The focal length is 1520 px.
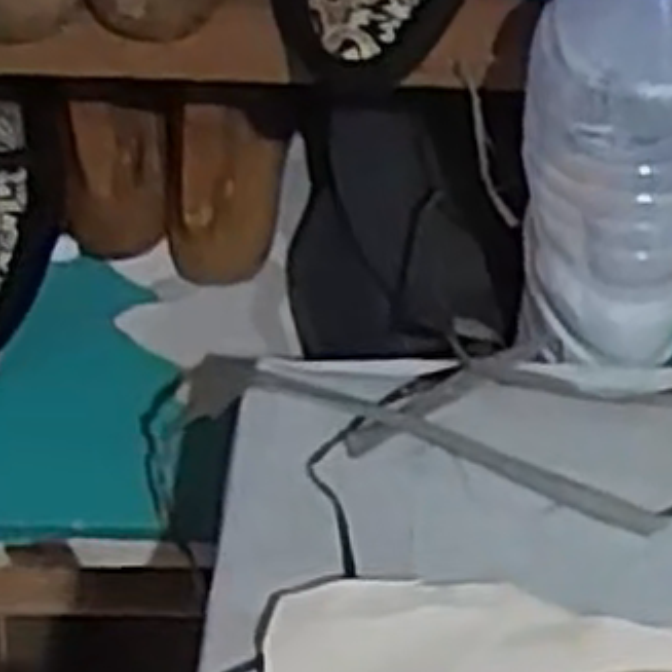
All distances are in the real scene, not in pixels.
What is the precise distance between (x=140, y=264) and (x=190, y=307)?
47 mm

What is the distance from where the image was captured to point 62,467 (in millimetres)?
769

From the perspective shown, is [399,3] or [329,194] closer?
[399,3]

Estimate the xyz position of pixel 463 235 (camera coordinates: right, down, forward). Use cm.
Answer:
(6.5, -5.1, 76.8)

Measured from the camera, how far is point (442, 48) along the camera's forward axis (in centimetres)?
64.2

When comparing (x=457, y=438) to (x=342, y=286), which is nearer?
(x=457, y=438)

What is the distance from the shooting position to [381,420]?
1.979 feet

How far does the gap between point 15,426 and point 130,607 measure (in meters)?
0.390

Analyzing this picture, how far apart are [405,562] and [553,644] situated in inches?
2.56

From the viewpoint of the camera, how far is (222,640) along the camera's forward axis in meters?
0.565

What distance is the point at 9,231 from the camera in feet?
2.532

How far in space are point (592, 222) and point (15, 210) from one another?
0.309 m

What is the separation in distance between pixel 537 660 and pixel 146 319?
333 mm

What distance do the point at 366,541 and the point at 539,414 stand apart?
0.287 feet

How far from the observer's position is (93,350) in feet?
2.609

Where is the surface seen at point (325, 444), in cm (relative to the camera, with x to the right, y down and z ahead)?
(-0.4, 4.3, 60.0)

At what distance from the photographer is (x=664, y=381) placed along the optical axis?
619 mm

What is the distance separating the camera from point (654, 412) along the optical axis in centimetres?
60.6

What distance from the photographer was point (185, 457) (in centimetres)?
76.9

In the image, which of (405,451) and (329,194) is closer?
(405,451)

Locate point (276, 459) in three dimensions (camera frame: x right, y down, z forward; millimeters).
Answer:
(-23, 48, 599)
